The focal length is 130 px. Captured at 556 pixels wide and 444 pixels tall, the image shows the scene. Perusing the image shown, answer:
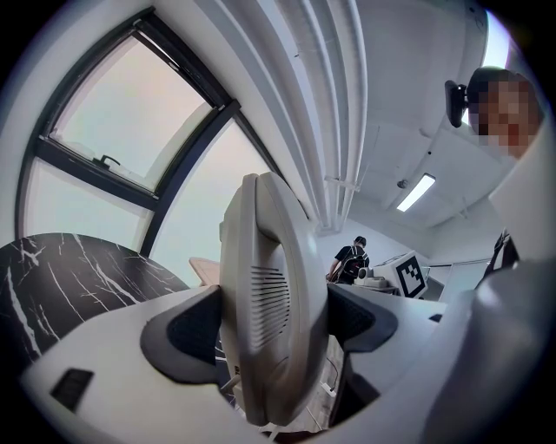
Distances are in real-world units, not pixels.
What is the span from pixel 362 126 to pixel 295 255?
1028 millimetres

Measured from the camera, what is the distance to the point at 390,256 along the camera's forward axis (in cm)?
269.0

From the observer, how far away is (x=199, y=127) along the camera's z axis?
67.0cm

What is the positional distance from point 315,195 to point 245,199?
2013 millimetres

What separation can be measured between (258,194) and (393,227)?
4.25 metres

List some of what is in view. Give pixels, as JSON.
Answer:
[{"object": "phone", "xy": [270, 304]}]

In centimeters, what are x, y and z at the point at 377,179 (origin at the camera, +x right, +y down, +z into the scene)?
(222.9, -93.4, 238.8)

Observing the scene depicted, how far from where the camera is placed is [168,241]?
861 millimetres

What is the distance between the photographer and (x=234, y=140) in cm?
96.9

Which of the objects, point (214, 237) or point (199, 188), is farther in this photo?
point (214, 237)

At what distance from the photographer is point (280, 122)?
81.5cm

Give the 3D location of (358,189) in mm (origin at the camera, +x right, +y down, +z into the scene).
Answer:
(893, -348, 1266)

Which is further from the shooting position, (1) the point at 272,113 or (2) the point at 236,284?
(1) the point at 272,113

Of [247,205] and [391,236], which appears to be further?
[391,236]

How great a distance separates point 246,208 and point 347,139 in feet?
3.97

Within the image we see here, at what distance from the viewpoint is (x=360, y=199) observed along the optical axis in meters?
3.44

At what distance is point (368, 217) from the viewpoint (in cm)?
321.8

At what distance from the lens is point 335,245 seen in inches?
129.99
